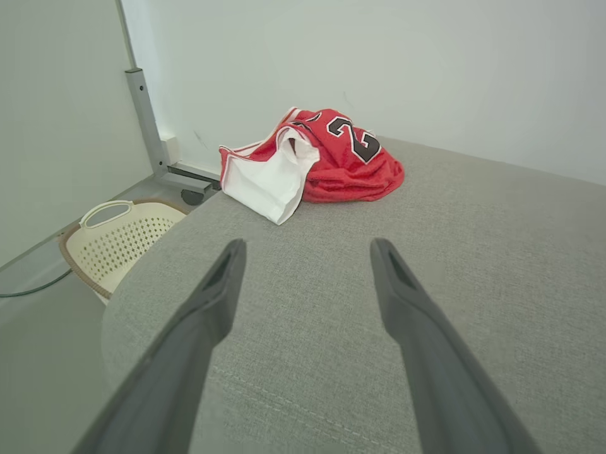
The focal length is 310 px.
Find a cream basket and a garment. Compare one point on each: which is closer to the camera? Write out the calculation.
Cream basket: pixel (103, 248), depth: about 70.3 cm
Garment: pixel (321, 161), depth: about 38.3 cm
Comparison: 38.3 < 70.3
Answer: garment
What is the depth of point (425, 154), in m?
0.49
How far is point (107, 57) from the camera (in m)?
0.75
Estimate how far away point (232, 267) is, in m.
0.09
